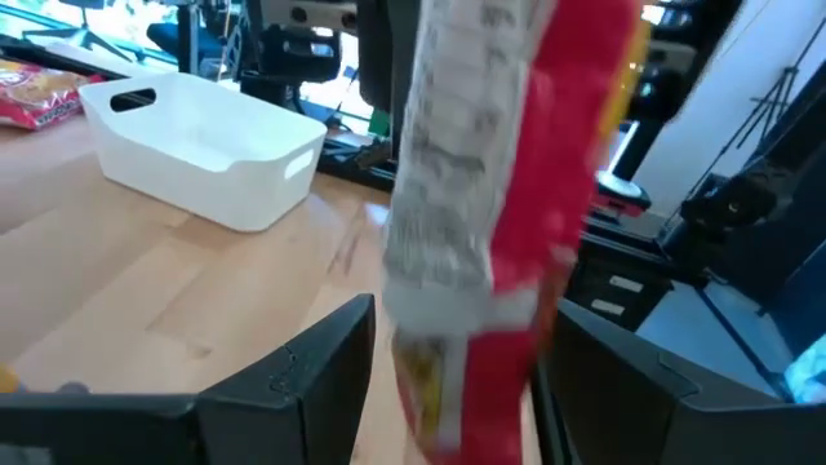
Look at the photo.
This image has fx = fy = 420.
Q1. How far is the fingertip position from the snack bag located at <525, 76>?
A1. approx. 0.063 metres

